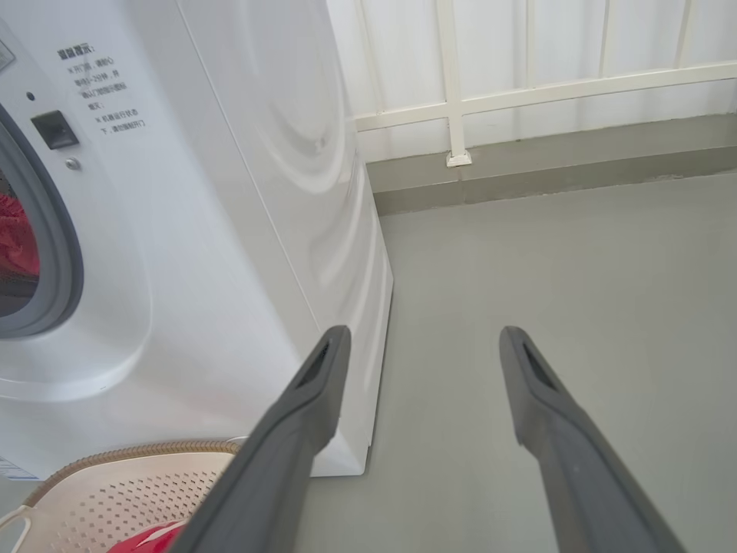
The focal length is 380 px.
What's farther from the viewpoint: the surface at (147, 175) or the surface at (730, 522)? the surface at (730, 522)
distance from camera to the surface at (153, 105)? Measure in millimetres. ~224 mm
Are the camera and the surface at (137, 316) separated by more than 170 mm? yes
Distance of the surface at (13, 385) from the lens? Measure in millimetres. ~458 mm
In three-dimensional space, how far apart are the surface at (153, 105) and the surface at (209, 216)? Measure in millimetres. ~72 mm
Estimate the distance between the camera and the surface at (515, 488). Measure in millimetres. ~430 mm
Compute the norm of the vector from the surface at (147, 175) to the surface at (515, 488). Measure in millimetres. ~482 mm
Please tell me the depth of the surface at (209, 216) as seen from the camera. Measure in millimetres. ~266 mm
